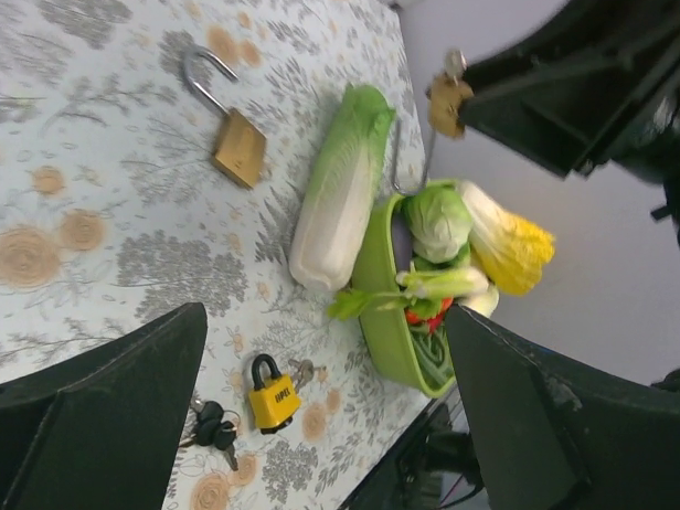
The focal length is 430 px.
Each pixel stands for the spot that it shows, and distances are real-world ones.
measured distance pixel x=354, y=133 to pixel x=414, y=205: 123 mm.
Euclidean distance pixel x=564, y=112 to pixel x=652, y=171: 110 mm.
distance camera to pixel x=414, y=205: 569 mm.
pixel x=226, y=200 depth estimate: 416 mm.
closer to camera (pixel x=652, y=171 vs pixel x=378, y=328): Pixel x=652, y=171.
